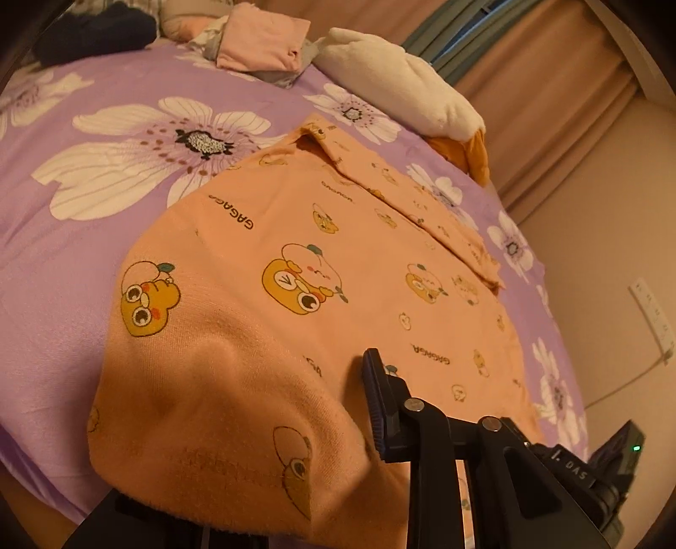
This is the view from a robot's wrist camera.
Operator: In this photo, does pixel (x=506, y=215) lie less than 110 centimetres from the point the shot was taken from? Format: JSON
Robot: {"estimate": true}
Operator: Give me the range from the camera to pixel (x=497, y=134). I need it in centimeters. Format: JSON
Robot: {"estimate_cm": 106.4}
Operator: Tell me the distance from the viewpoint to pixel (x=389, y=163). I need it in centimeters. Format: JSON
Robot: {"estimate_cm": 42.5}
